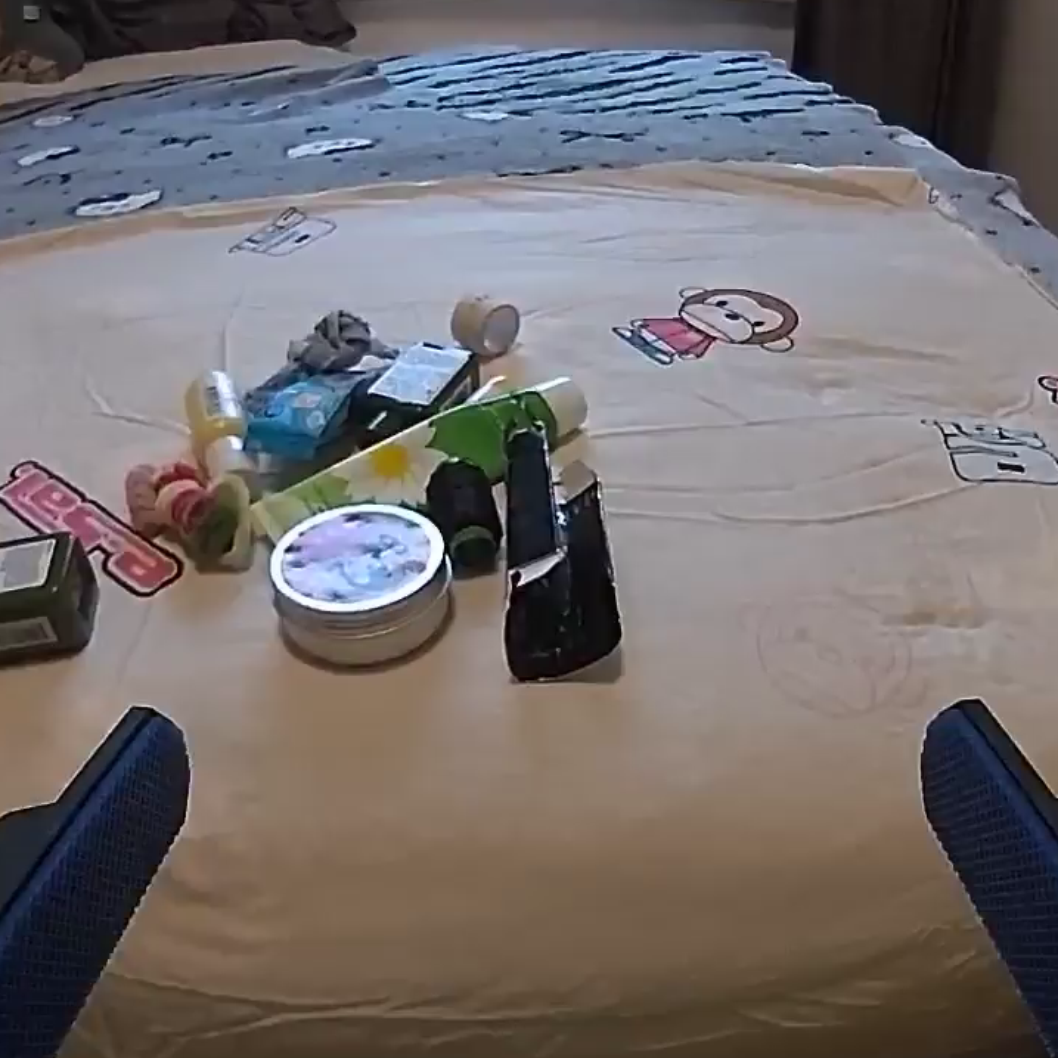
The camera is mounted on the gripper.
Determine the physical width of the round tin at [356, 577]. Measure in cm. 6.5
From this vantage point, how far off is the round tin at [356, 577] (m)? 0.326
